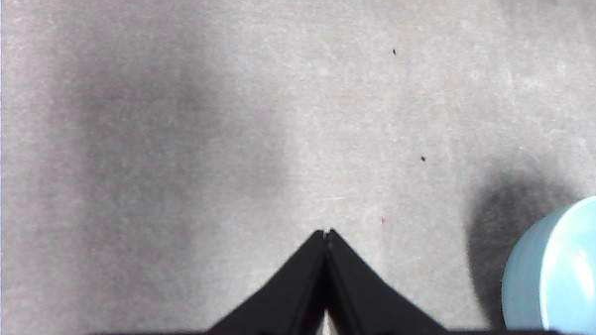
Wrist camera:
[INFO] lateral correction for the blue bowl at pixel 569,271: Right 16.4 cm
[INFO] TCP to the blue bowl at pixel 569,271 along tool axis: 14.2 cm
